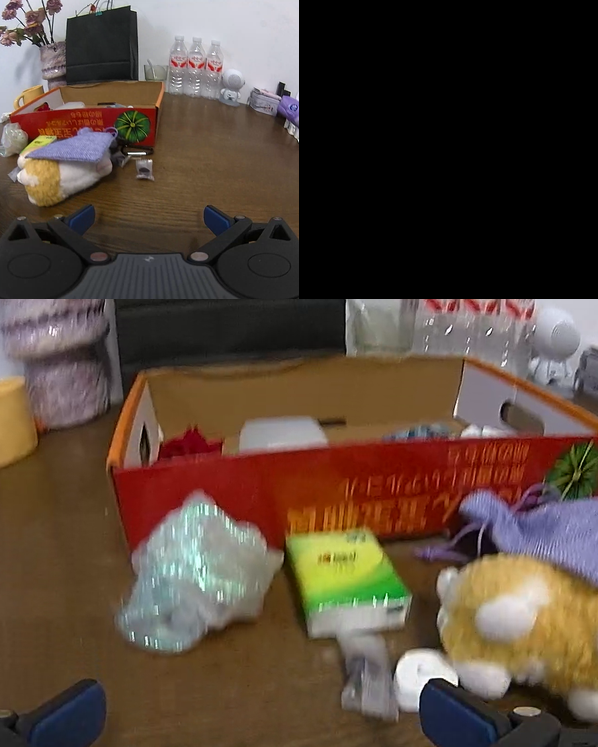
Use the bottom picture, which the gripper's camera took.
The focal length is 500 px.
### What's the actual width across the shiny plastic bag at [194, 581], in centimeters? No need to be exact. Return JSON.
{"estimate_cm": 6}

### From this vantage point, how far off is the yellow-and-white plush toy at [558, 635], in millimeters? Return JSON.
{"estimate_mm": 166}

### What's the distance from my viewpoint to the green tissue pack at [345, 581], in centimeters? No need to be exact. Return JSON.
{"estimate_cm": 24}

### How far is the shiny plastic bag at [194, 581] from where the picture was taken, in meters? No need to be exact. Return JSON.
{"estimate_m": 0.20}

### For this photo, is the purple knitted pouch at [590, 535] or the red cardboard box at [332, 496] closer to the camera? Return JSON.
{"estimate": "purple knitted pouch"}

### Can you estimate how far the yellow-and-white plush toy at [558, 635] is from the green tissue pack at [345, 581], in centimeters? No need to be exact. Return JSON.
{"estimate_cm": 10}

